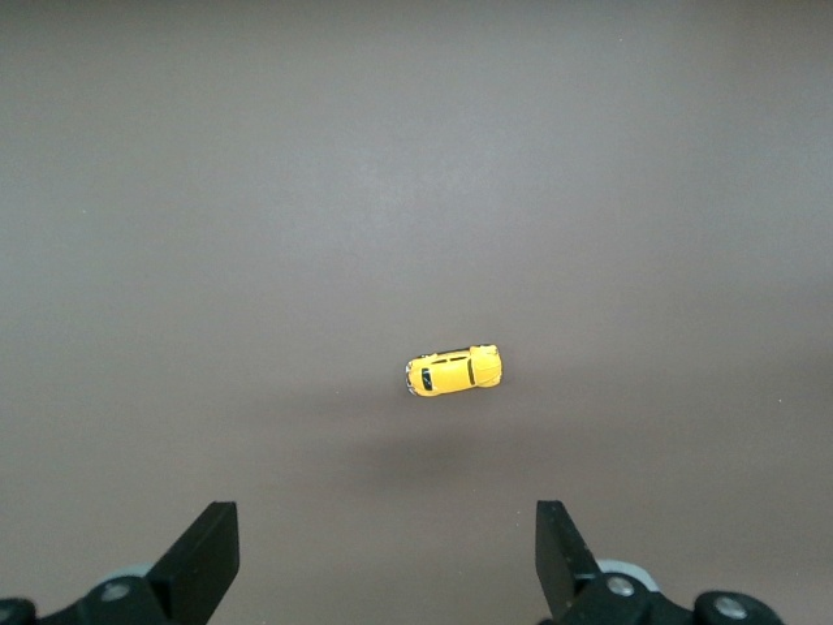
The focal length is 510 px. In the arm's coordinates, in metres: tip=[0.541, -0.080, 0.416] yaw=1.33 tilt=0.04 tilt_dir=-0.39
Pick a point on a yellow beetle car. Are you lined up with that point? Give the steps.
Yellow beetle car: at (458, 370)
Where the gripper would land: (414, 325)
Offset right in the image ≈ 0.049 m
Offset up in the image ≈ -0.048 m
Image right, in the arm's axes = (cos(yaw), sin(yaw)) = (cos(1.33), sin(1.33)) = (0.238, 0.971)
Image up, in the arm's axes = (-sin(yaw), cos(yaw)) = (-0.971, 0.238)
Move = offset right × image right + offset up × image up = 0.049 × (0.238, 0.971) + (-0.048) × (-0.971, 0.238) = (0.058, 0.036) m
New position = tip + move = (0.541, -0.080) + (0.058, 0.036) = (0.599, -0.044) m
Distance to move = √(0.058² + 0.036²) = 0.068 m
Lined up (within 0.02 m)? 0.068 ≥ 0.02, so no
